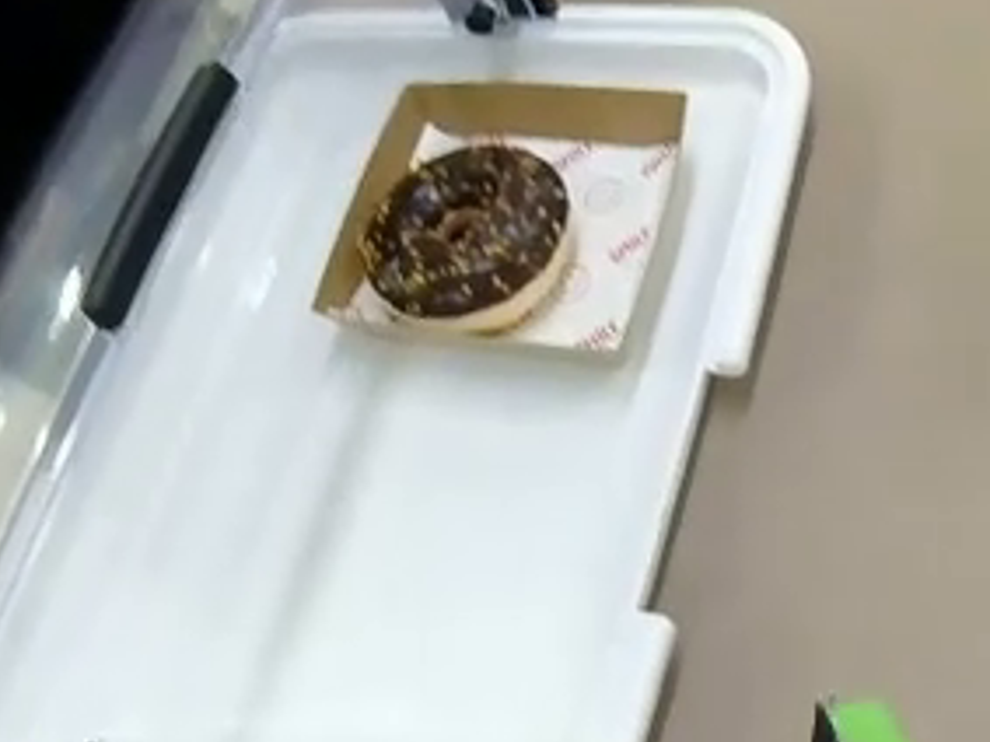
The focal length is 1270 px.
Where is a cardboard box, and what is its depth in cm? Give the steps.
Position in the image: (610, 141)
Endpoints: (356, 195), (658, 227)
Size in the image = √((658 - 356)² + (227 - 195)²) = 304 px
Physical size ≈ 13.9 cm
Depth = focal length · physical size / size in the image = 1270 · 13.9 / 304 = 58.1 cm
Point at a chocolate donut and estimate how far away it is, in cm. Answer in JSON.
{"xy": [460, 246], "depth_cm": 52.9}
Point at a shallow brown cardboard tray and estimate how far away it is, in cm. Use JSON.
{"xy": [470, 110], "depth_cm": 59.0}
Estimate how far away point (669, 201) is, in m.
0.537
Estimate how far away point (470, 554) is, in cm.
49.7
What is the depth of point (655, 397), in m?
0.496
